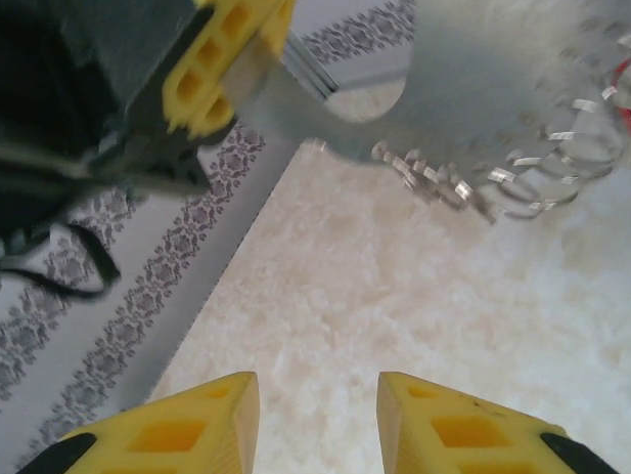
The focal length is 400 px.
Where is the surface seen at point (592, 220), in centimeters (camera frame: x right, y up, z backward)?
(24.0, 1.4, -34.5)

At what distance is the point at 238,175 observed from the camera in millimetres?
773

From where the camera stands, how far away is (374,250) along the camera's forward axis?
1.636ft

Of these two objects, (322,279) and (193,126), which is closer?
(193,126)

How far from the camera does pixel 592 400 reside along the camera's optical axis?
28.2 cm

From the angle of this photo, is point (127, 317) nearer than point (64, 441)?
No

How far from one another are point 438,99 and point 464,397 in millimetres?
87

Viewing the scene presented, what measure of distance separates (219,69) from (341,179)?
0.51 metres

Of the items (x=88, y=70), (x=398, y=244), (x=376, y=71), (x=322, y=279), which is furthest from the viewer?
(x=376, y=71)

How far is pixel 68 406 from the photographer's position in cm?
64.9

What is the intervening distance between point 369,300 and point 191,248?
1.322ft

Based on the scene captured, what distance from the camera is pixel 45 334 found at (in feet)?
2.02

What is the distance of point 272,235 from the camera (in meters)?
0.67

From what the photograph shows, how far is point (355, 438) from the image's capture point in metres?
0.39

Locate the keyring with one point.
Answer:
[480,72]

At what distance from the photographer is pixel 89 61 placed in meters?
0.12

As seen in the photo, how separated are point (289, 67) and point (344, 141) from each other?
734mm

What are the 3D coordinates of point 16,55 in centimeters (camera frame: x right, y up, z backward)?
(-8.2, 5.0, -11.0)
